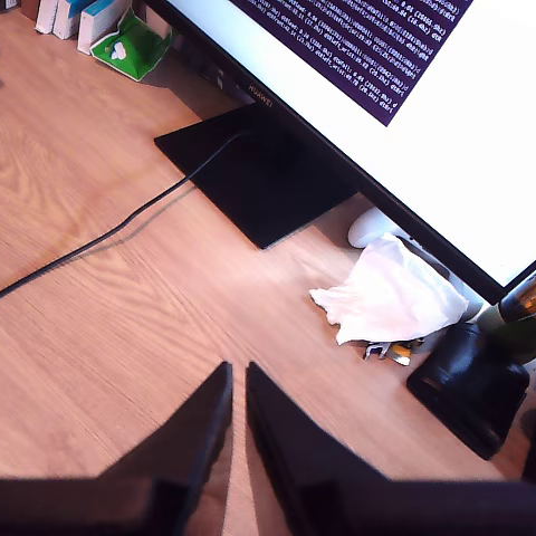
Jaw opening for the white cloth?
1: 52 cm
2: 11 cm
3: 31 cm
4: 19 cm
2: 11 cm
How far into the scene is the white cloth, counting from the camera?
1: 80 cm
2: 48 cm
2: 48 cm
